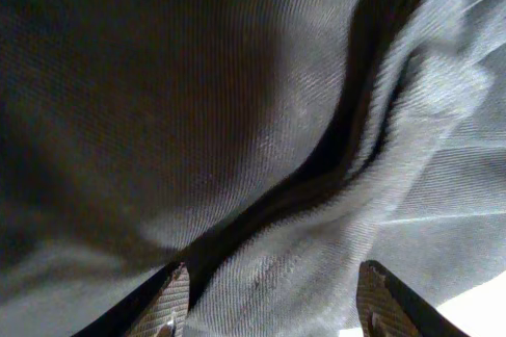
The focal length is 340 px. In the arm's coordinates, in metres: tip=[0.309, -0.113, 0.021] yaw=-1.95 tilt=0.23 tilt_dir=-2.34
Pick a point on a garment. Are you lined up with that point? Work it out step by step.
Garment: at (177, 106)
Where the gripper would land: (266, 263)
Offset right in the picture ≈ -0.020 m
Offset up in the picture ≈ 0.047 m
Picture right, in the arm's axes = (cos(yaw), sin(yaw)) = (cos(-1.95), sin(-1.95)) = (-0.370, -0.929)
Picture up, in the arm's axes = (-sin(yaw), cos(yaw)) = (0.929, -0.370)
Move = offset right × picture right + offset up × picture up = -0.020 × (-0.370, -0.929) + 0.047 × (0.929, -0.370) = (0.051, 0.001) m
Goal = tip + move = (0.309, -0.113) + (0.051, 0.001) = (0.360, -0.112) m
Length of the move = √(0.051² + 0.001²) = 0.051 m
Lined up (within 0.02 m)? 0.051 ≥ 0.02, so no
